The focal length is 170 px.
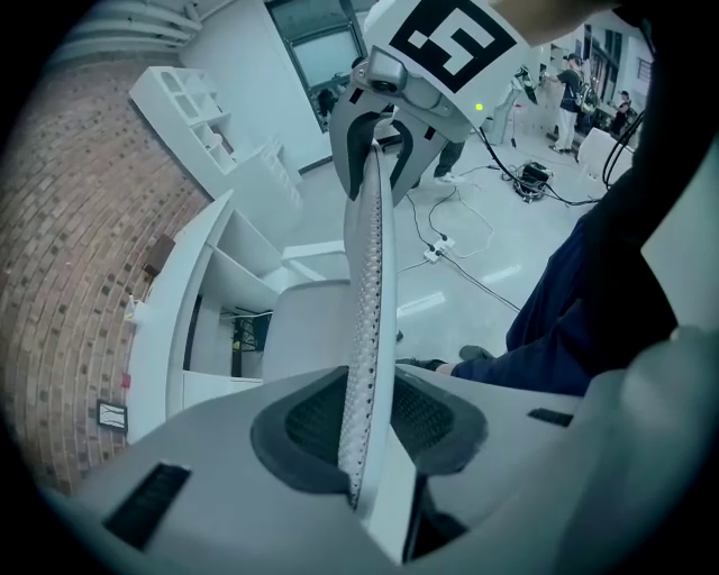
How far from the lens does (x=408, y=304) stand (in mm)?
929

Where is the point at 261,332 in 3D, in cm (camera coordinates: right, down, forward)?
(-68.6, 33.1, 103.6)

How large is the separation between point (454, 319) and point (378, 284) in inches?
34.76

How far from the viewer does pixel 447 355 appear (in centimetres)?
74.9

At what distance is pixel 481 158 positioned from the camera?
139.1cm

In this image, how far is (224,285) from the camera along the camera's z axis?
2.632ft

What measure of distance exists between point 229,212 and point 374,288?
0.978 metres

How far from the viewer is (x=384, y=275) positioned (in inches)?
3.97

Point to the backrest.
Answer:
(370,259)

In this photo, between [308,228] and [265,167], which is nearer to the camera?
[265,167]

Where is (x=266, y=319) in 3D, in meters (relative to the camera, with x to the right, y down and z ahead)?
(-0.656, 0.242, 1.070)

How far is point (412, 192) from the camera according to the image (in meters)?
1.354

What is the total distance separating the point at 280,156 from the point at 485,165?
224.8cm

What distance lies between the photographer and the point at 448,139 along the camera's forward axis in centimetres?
10.7

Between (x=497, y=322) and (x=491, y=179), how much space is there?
1.388 m

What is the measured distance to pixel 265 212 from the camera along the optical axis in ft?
4.394

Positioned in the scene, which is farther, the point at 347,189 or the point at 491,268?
the point at 491,268

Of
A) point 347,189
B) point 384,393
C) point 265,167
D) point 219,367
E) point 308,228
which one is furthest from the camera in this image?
point 308,228
